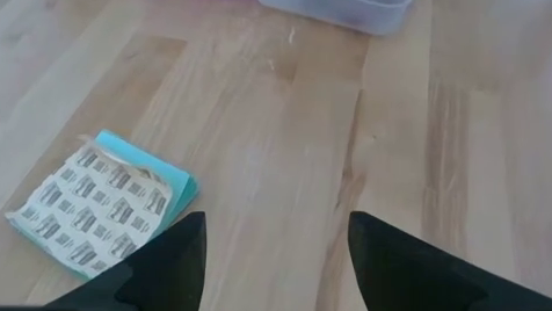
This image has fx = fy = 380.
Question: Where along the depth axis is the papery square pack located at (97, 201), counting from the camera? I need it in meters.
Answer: About 0.201 m.

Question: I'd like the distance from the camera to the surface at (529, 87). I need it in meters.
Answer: About 0.279 m.

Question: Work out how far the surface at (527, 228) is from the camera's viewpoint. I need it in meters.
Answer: About 0.213 m.

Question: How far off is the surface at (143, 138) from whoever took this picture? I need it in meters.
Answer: About 0.243 m.

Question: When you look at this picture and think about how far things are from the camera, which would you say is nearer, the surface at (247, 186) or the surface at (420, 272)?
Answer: The surface at (420, 272).

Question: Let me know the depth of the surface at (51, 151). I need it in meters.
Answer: About 0.234 m.

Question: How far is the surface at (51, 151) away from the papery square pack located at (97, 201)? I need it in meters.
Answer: About 0.065 m.

